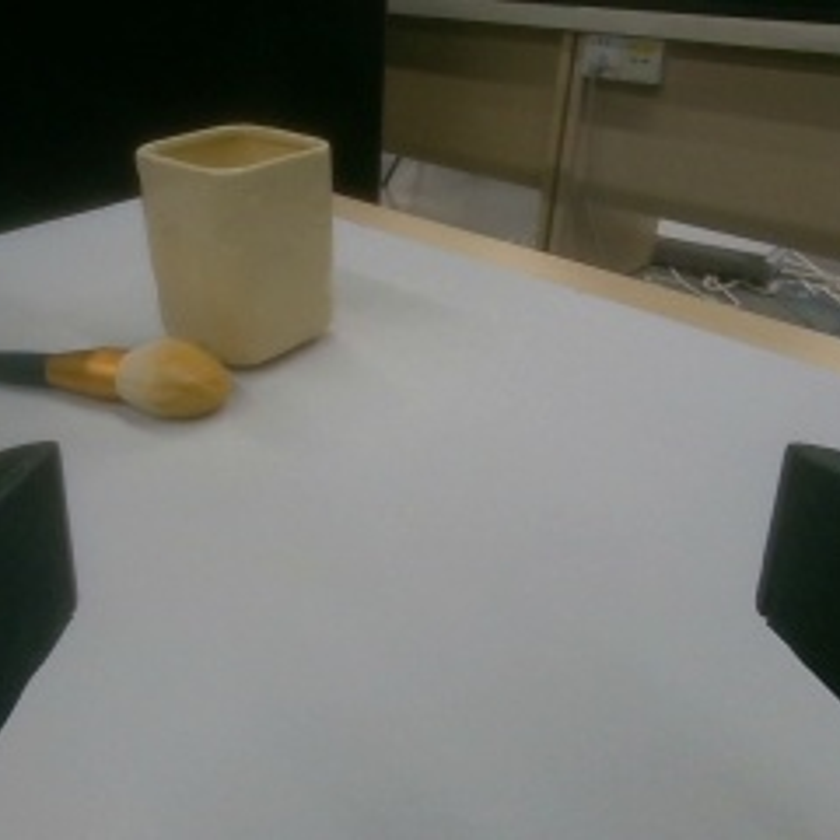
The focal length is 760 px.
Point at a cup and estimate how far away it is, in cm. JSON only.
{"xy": [236, 180], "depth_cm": 35.7}
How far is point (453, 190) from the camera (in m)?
2.727
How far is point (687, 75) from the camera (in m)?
1.485
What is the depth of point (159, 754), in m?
0.225
